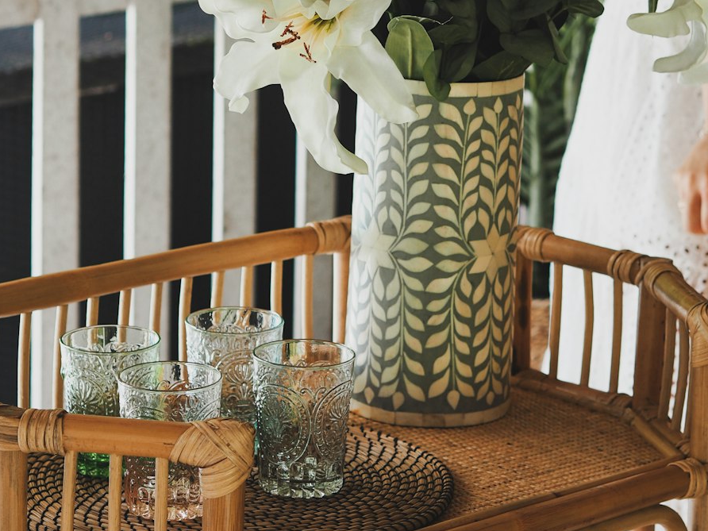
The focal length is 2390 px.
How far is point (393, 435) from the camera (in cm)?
170.4
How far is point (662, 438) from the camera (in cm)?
173.9
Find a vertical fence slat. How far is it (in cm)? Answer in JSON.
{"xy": [53, 137], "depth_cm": 257.5}
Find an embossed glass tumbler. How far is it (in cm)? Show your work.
Position in the image: (302, 414)
Endpoints: (301, 498), (304, 338)
Size in the image = √((304 - 301)² + (498 - 338)²) = 160 px
True size ≈ 10.5 cm
Distance from the camera = focal length · true size / size in the image = 2390 · 10.5 / 160 = 156.8 cm
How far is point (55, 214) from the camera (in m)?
2.591
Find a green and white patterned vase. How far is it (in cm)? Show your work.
Position in the image: (436, 256)
Endpoints: (421, 423), (455, 85)
Size in the image = √((455 - 421)² + (423 - 85)²) = 340 px
True size ≈ 24.2 cm
Distance from the camera = focal length · true size / size in the image = 2390 · 24.2 / 340 = 170.1 cm
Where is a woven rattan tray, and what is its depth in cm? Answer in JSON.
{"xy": [268, 521], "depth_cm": 153.9}
